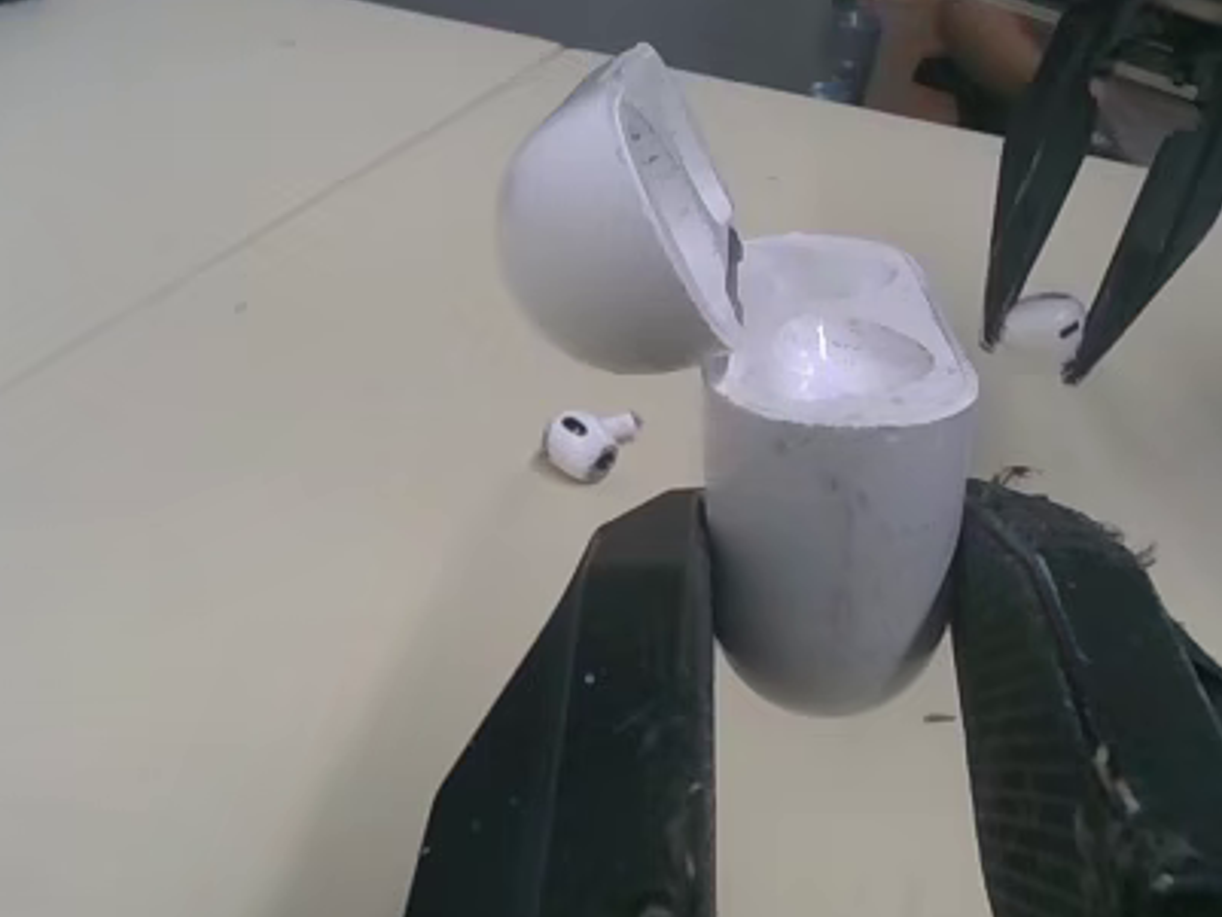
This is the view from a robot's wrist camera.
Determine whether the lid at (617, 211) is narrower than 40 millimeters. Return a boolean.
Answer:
True
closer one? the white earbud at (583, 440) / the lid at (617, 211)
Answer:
lid
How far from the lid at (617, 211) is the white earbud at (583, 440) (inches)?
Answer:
7.9
